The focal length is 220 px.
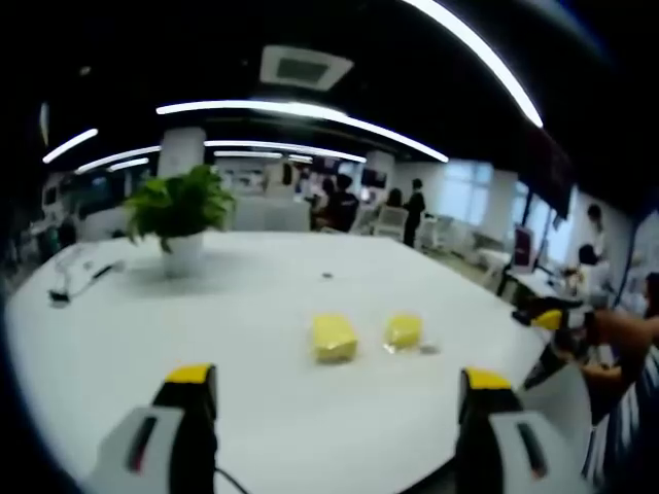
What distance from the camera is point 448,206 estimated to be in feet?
14.15

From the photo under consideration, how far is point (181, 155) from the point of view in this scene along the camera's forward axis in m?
3.24

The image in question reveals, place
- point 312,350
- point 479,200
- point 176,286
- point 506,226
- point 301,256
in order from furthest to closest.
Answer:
point 479,200 → point 506,226 → point 301,256 → point 176,286 → point 312,350

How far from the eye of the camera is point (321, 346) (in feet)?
1.09

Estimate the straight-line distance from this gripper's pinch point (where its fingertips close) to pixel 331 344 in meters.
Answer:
0.23

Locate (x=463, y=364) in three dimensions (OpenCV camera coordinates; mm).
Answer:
(259, 197, 359)

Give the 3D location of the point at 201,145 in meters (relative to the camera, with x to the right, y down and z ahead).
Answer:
(-2.993, -2.703, 3.437)

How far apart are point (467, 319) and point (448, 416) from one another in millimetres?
367

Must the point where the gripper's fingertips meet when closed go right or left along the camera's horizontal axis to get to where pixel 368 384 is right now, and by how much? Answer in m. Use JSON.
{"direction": "right", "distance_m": 0.050}

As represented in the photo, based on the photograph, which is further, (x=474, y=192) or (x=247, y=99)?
(x=474, y=192)

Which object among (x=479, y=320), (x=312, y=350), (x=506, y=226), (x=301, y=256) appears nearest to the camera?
(x=312, y=350)

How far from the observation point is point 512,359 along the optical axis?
36.6 centimetres

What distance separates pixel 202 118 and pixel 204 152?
83.7cm

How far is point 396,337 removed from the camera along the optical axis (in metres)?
0.40

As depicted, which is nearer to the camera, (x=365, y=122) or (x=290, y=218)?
(x=290, y=218)

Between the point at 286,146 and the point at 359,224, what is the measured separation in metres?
3.99

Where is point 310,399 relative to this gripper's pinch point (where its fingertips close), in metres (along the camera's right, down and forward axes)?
(-0.037, 0.135, 0.141)

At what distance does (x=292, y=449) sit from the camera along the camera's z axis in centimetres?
18.6

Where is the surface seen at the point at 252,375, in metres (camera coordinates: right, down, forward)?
(-0.131, 0.162, 0.284)

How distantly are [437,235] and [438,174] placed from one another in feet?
8.08

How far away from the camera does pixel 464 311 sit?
58.0cm

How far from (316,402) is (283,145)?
5756mm

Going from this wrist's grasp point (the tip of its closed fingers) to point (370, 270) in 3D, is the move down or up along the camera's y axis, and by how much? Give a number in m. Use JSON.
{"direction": "up", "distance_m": 0.046}

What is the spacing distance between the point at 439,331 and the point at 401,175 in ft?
19.29

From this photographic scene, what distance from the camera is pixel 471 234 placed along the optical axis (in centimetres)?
381.0

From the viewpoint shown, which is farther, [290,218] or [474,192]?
[474,192]

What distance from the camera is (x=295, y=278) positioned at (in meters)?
0.63
